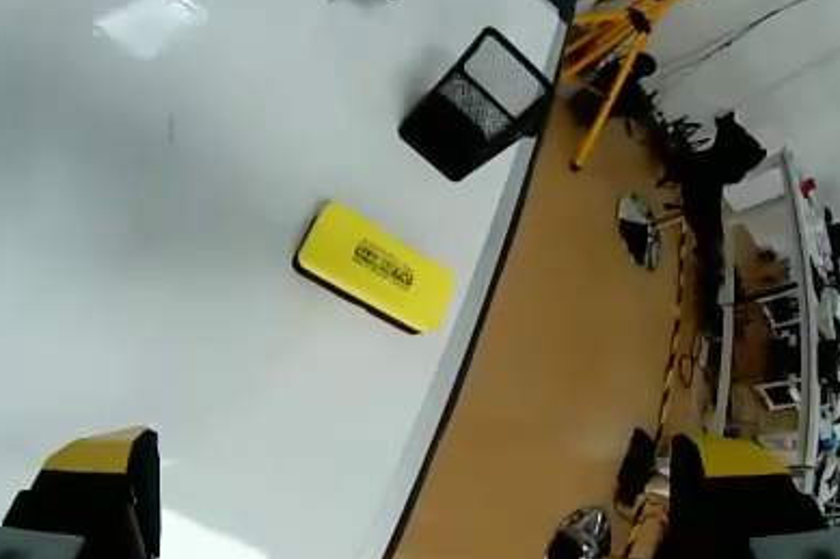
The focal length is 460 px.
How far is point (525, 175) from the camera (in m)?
0.45
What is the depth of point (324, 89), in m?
0.36
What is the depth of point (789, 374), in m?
2.31
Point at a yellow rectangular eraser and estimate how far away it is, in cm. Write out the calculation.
Position in the image: (348, 255)
Opposite edges: (310, 232), (446, 308)
Apparent span = √((446 - 310)² + (308 - 232)²) = 156 px
True span ≈ 10.9 cm
Distance = focal length · true span / apparent span = 460 · 10.9 / 156 = 32.1 cm
